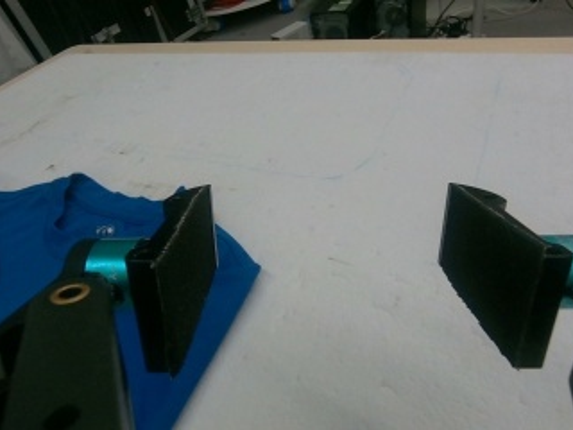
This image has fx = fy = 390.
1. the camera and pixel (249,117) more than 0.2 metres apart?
Yes
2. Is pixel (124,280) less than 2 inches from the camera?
No
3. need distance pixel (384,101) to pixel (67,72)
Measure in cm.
49.8 centimetres
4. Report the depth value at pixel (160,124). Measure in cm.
39.1 centimetres
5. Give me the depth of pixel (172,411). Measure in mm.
175 millimetres
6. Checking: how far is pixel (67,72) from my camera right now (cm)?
58.3 centimetres
